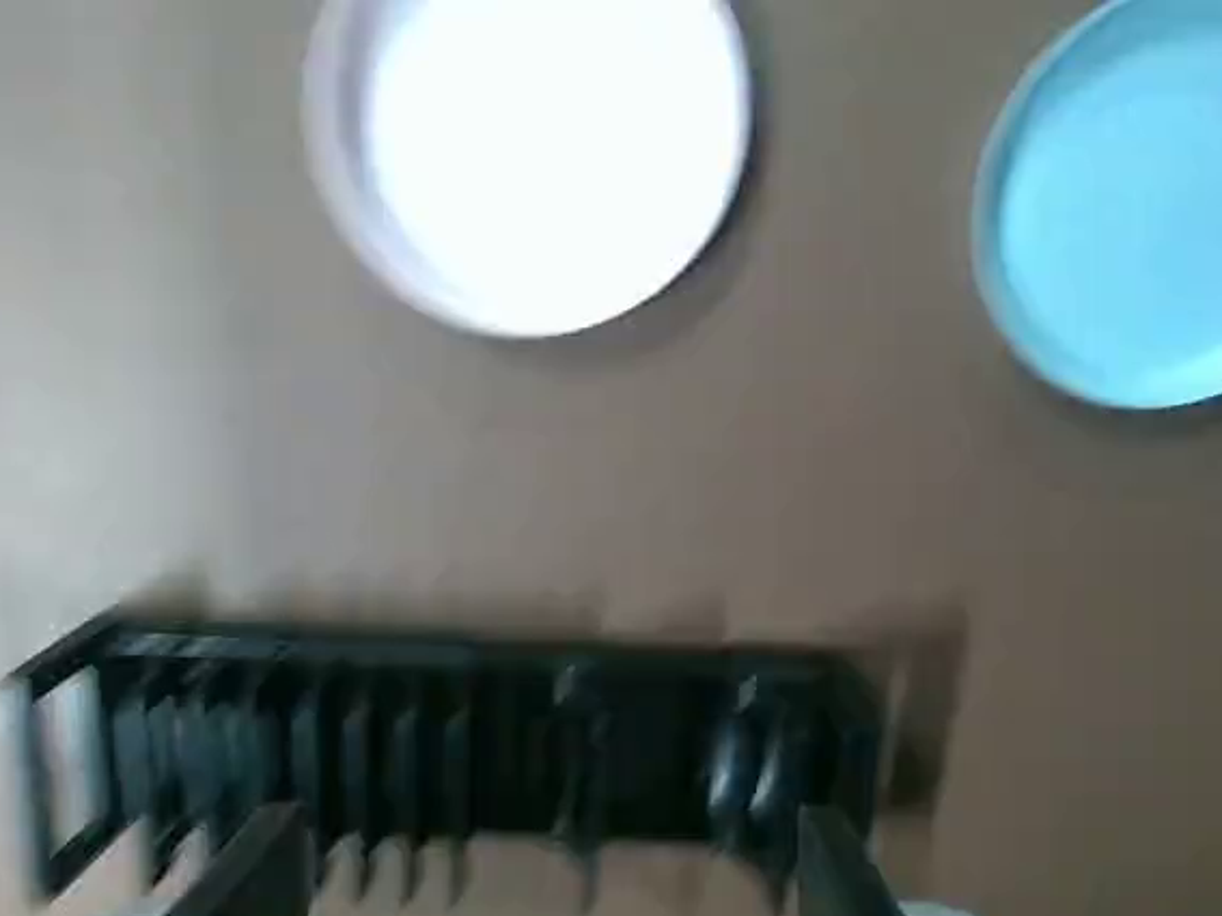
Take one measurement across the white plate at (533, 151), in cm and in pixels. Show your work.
Real size ~ 20.0 cm
Opposite edges: (311, 170), (746, 170)
Size in the image = 746 - 311 = 435 px
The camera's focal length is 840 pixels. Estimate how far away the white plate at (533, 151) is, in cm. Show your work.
Depth = focal length * real size / size in the image = 840 * 20.0 / 435 = 38.6 cm
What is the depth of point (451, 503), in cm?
42.5
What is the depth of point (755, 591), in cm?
43.8
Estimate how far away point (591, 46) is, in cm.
36.8
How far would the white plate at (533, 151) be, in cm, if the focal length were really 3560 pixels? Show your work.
Depth = focal length * real size / size in the image = 3560 * 20.0 / 435 = 163.7 cm
